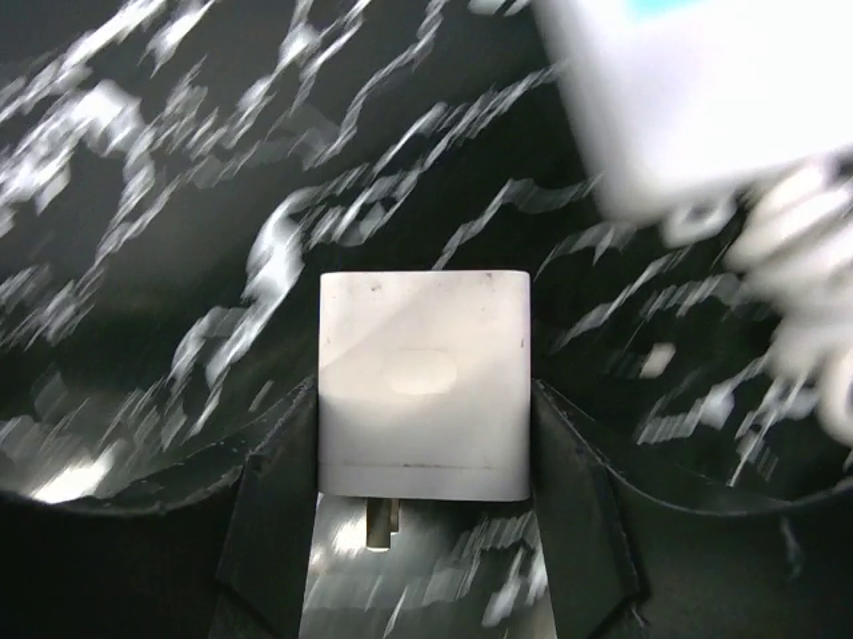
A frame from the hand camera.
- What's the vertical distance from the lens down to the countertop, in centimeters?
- about 16.0 cm
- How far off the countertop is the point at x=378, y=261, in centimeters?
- about 0.0 cm
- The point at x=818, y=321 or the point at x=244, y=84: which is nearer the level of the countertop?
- the point at x=244, y=84
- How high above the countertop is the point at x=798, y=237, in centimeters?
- about 2.0 cm
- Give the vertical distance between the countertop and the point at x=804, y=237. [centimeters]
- about 2.0 cm
